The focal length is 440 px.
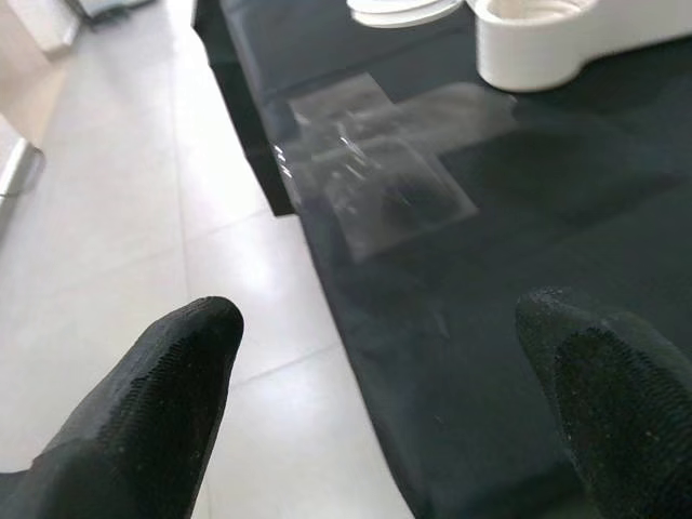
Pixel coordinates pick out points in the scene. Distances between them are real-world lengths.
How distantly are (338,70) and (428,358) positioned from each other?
0.744ft

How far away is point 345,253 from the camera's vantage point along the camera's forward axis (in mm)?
183

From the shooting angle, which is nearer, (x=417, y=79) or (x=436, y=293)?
(x=436, y=293)

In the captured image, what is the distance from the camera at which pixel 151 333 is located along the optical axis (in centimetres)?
7.5

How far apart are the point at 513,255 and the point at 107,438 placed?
146mm

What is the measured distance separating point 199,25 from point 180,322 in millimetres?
751

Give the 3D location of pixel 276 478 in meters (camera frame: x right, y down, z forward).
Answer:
(-0.129, 0.368, 0.762)

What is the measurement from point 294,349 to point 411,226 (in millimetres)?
776

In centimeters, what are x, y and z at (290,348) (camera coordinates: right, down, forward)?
(-12.7, 17.2, 92.9)

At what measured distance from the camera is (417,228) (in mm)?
184

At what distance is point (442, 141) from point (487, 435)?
14.8cm

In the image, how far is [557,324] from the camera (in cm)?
8.1

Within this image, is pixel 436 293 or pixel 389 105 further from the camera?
pixel 389 105

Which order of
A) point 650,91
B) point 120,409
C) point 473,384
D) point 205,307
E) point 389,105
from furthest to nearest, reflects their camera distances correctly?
point 389,105 → point 650,91 → point 473,384 → point 205,307 → point 120,409

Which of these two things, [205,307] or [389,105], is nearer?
[205,307]

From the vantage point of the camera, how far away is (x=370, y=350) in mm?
151

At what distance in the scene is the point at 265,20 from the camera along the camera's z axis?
385mm

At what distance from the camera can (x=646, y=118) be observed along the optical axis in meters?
0.199

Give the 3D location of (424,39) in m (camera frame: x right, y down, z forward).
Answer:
(0.053, -0.162, 0.301)

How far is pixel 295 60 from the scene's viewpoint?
0.319 meters

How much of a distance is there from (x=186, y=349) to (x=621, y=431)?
0.233 ft

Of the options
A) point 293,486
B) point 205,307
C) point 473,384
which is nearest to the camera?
point 205,307

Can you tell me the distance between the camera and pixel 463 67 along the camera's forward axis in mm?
265
